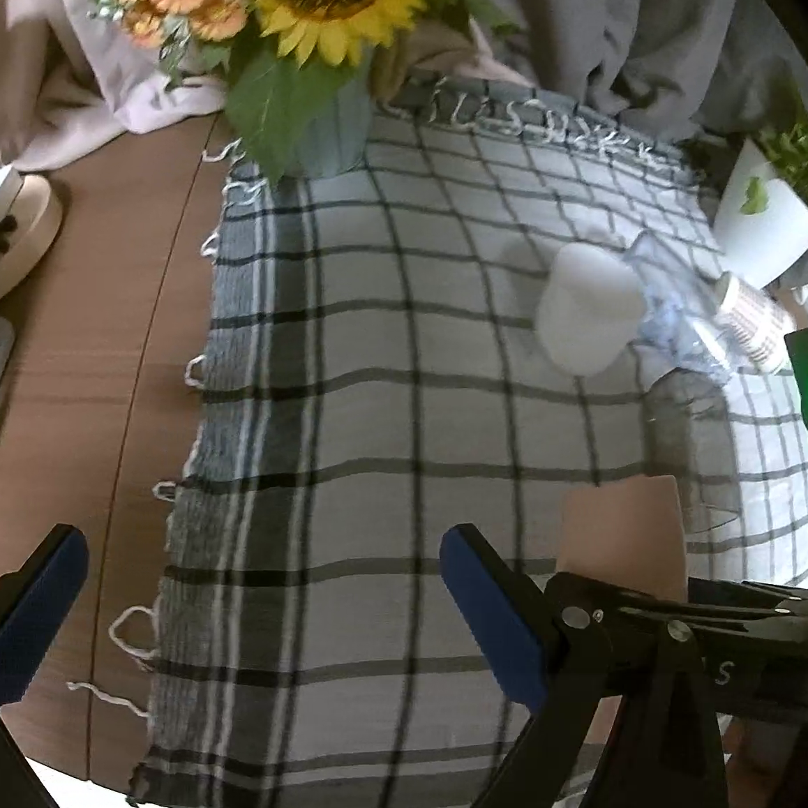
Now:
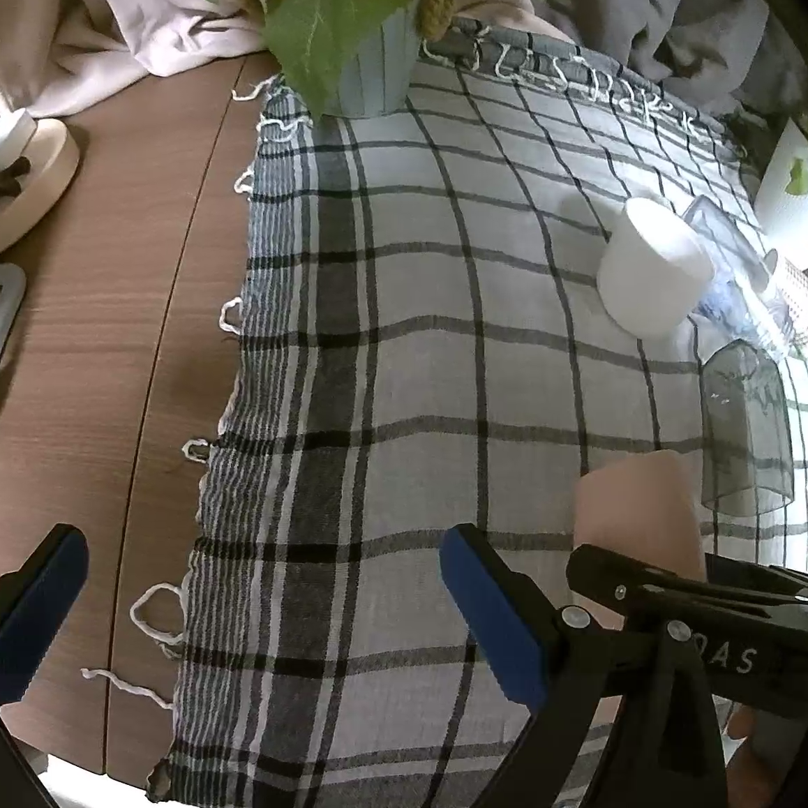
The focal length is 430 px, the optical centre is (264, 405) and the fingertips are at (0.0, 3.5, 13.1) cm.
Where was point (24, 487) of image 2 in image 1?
[15, 520]
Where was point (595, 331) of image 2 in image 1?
[532, 372]
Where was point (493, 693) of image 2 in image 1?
[439, 700]
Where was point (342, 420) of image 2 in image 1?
[290, 463]
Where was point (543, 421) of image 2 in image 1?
[478, 458]
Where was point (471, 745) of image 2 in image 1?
[419, 750]
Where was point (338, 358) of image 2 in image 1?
[288, 408]
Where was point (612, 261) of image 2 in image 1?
[548, 304]
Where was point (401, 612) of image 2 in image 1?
[346, 629]
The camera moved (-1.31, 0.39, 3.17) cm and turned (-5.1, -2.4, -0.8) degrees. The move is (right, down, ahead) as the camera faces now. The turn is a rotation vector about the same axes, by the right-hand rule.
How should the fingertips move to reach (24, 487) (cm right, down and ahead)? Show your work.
In image 1: (15, 520)
Lens distortion: too large to triangulate
Depth by eye ≈ 22.2 cm
Right of the camera ≈ -14.1 cm
Down from the camera ≈ 4.8 cm
Offset = (right, down, depth) − fingertips = (-14.1, 4.8, 22.2) − (0.0, 3.5, 13.1) = (-14.1, 1.3, 9.1) cm
Between the fingers? no
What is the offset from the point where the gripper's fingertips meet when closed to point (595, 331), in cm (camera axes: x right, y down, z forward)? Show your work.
In image 1: (532, 372)
Lens distortion: too large to triangulate
Depth by eye ≈ 19.3 cm
Right of the camera ≈ 19.4 cm
Down from the camera ≈ -4.3 cm
Offset = (right, down, depth) − fingertips = (19.4, -4.3, 19.3) − (0.0, 3.5, 13.1) = (19.4, -7.8, 6.2) cm
Between the fingers? no
